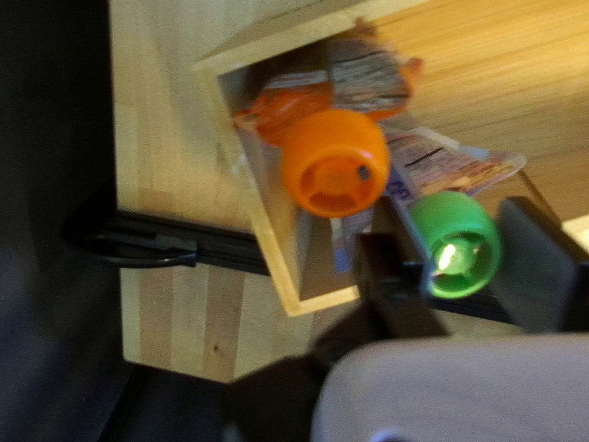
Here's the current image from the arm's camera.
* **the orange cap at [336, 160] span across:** 3.1 centimeters.
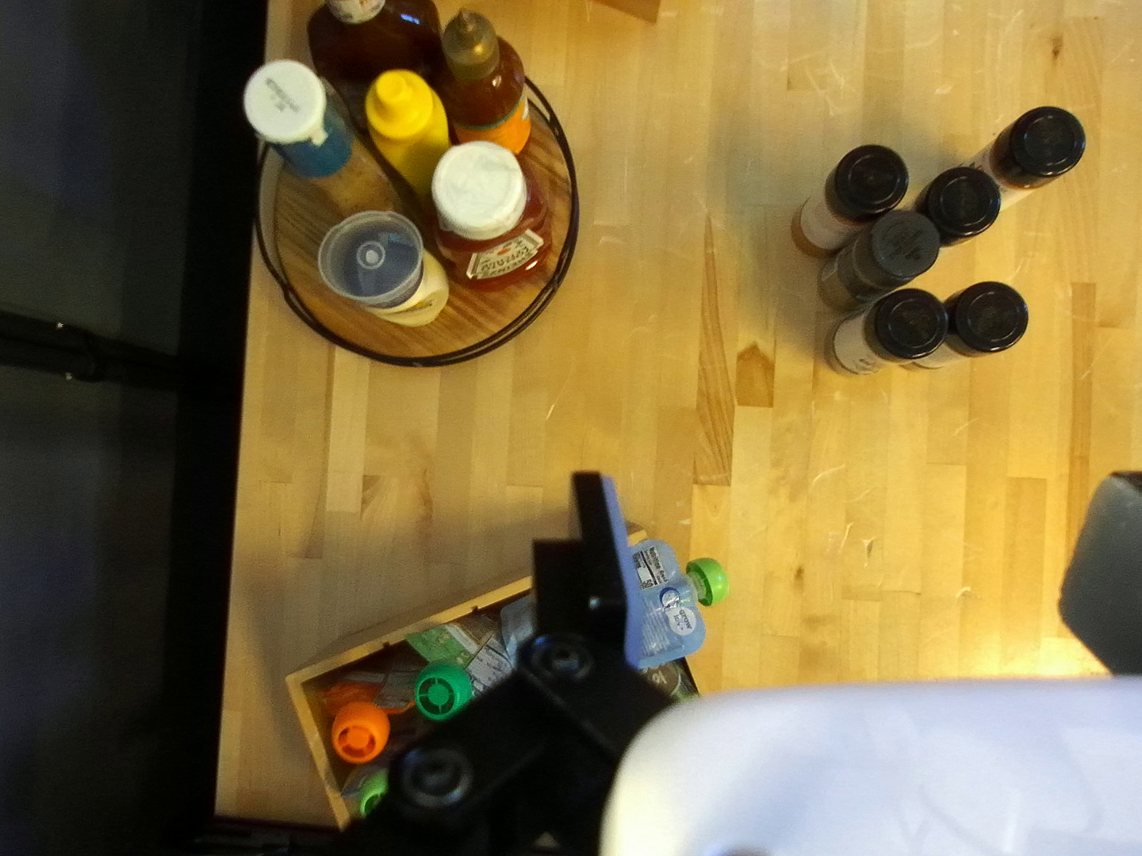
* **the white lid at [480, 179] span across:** 5.2 centimeters.
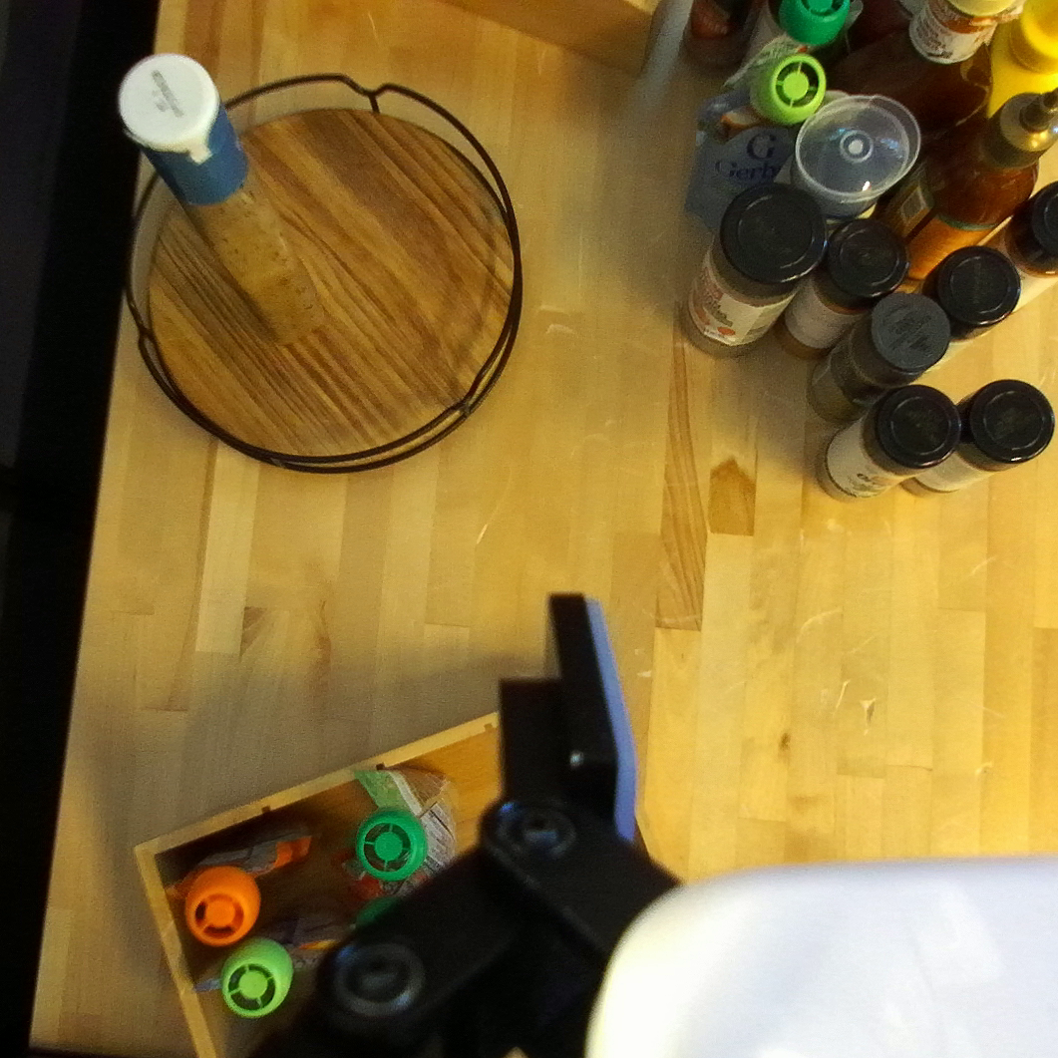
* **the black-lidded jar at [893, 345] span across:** 4.0 centimeters.
